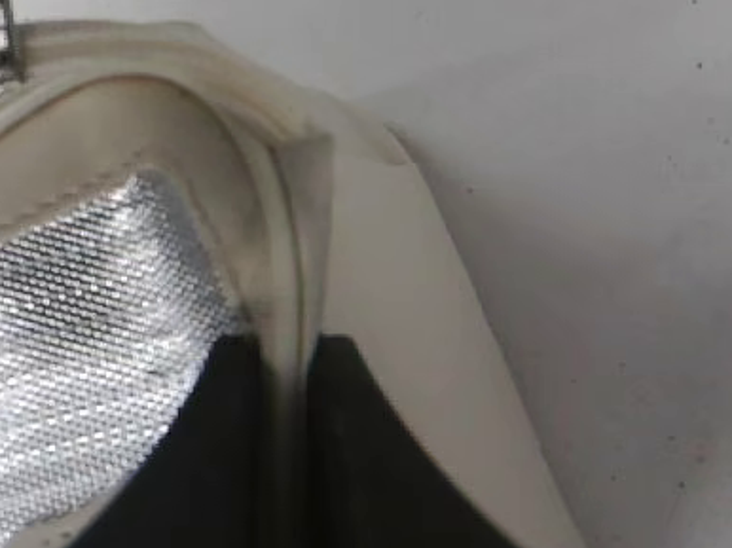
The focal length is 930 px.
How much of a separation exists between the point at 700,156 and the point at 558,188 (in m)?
0.034

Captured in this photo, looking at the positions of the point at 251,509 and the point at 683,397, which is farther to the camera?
the point at 683,397

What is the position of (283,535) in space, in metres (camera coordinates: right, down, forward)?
(-0.009, 0.028, 0.103)

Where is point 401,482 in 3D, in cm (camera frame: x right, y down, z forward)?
(0.3, 1.9, 8.6)

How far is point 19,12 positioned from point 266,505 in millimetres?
216

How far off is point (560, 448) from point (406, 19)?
118 mm

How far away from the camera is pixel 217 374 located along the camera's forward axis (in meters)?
0.106

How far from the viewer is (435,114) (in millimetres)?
245

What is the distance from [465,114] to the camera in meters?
0.244

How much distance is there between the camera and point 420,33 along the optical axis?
9.59 inches

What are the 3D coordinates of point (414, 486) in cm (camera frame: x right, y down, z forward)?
(0.4, 1.9, 8.5)

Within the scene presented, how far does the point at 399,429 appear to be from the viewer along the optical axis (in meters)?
0.095

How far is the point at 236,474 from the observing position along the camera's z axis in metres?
0.087

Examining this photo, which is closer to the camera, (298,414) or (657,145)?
(298,414)

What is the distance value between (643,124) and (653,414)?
0.072 metres

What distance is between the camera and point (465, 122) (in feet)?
0.800

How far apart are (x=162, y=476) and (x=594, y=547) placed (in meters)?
0.186

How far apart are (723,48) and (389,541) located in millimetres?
190

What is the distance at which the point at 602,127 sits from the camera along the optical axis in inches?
9.33

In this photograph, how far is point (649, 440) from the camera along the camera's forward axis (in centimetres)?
24.3

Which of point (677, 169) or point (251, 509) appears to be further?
point (677, 169)
